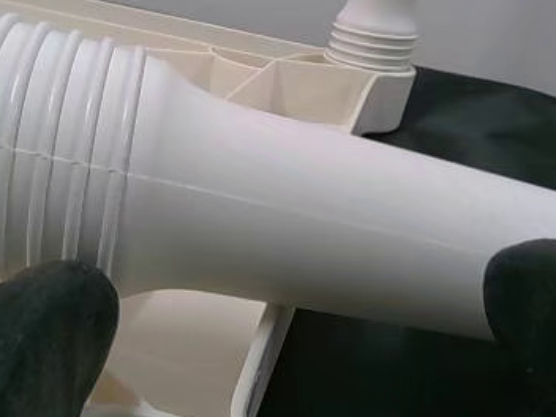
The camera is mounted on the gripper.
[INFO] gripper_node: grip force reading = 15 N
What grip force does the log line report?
15 N

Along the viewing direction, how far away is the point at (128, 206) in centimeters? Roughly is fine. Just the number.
11

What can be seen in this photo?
A large white ringed plastic piece, a cream plastic frame with a smaller white ringed piece on it, a dark surface and two black gripper fingertips.

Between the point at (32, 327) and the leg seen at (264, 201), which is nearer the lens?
point at (32, 327)

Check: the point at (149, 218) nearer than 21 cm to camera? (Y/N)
Y.

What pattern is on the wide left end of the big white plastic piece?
Raised parallel rings

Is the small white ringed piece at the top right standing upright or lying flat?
Standing upright

